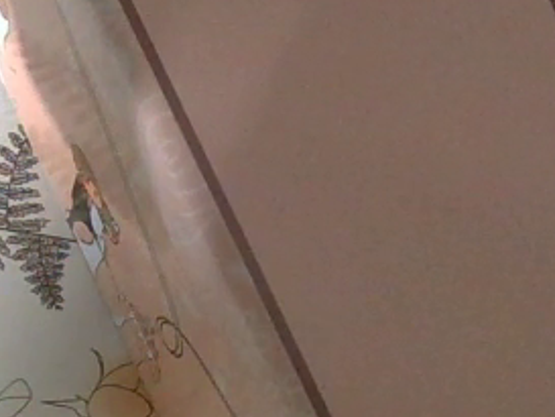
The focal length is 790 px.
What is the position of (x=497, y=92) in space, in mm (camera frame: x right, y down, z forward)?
(29, -15, 112)

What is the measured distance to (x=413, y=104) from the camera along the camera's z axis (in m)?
0.107

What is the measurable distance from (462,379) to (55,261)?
98 millimetres

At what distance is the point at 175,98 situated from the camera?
9.5cm

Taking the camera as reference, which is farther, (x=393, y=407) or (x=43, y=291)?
(x=43, y=291)

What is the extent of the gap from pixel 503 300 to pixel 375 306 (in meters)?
0.018

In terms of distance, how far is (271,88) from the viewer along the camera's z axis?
3.97 inches

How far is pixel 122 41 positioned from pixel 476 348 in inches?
2.28

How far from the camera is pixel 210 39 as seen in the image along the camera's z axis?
0.326ft

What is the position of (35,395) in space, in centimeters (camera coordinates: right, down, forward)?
(-5.0, 3.8, 15.7)

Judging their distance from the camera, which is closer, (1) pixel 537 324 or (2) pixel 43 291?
(1) pixel 537 324

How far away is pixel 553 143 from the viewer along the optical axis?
112 mm

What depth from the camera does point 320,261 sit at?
97 mm

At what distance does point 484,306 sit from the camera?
0.103 m

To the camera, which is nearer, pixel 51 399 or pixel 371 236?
pixel 371 236

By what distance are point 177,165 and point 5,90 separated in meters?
0.095

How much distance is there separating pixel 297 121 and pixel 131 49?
0.073 ft

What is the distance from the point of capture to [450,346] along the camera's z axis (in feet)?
0.328

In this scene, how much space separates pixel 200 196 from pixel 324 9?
3.1 centimetres

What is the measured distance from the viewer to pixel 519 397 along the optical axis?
0.101 meters

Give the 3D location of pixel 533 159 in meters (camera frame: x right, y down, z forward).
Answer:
(0.034, -0.006, 0.110)
